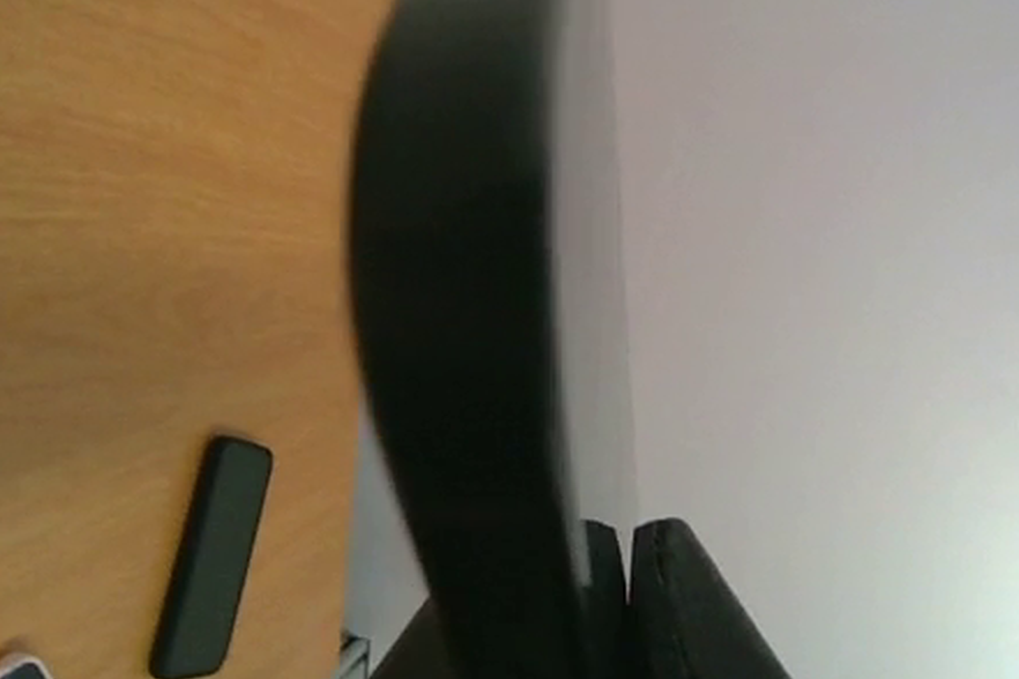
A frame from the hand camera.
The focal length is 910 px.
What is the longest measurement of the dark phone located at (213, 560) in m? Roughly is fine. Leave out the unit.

0.15

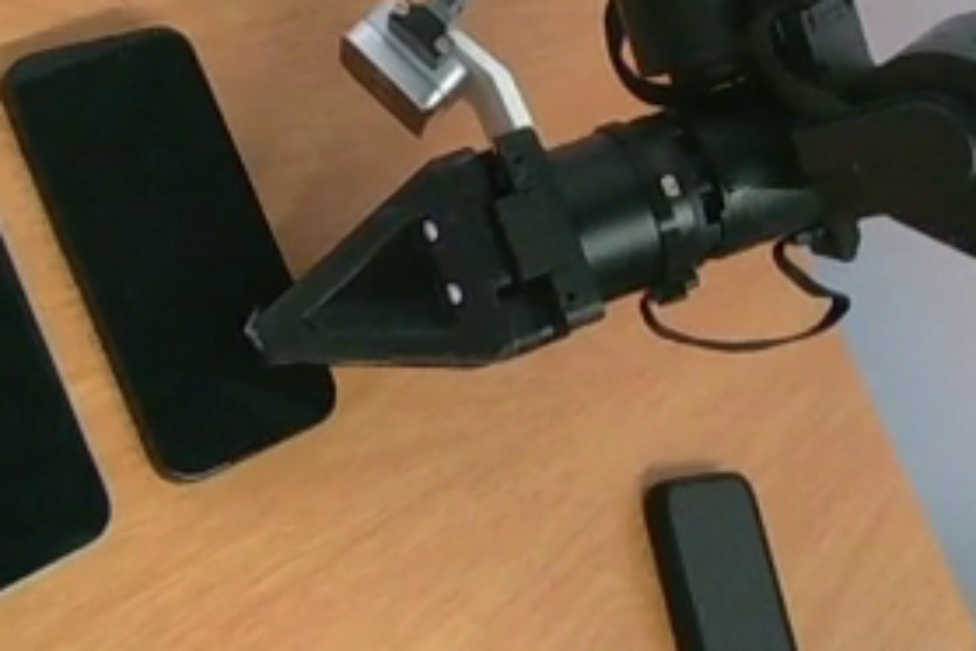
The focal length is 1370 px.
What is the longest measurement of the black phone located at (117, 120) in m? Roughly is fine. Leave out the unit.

0.15

